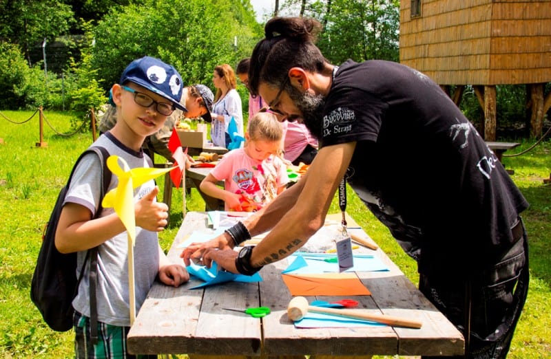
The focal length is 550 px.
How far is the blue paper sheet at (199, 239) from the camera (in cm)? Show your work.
Opposite edges: (179, 244), (224, 232)
Actual span ~ 22.5 cm
Span in the image = sqrt((224 - 179)**2 + (244 - 232)**2) = 47 px
Depth = focal length * actual span / span in the image = 550 * 22.5 / 47 = 263.3 cm
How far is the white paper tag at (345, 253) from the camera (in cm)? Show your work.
Opposite edges: (342, 236), (346, 270)
Actual span ~ 13.6 cm
Span in the image = sqrt((346 - 342)**2 + (270 - 236)**2) = 34 px
Depth = focal length * actual span / span in the image = 550 * 13.6 / 34 = 220.0 cm
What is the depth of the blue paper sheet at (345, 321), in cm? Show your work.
Opposite edges: (294, 324), (386, 324)
Actual span ~ 29.1 cm
Span in the image = 386 - 294 = 92 px
Depth = focal length * actual span / span in the image = 550 * 29.1 / 92 = 174.0 cm
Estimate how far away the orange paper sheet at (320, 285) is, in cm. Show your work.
Opposite edges: (285, 284), (364, 285)
Actual span ~ 30.2 cm
Span in the image = sqrt((364 - 285)**2 + (285 - 284)**2) = 79 px
Depth = focal length * actual span / span in the image = 550 * 30.2 / 79 = 210.3 cm
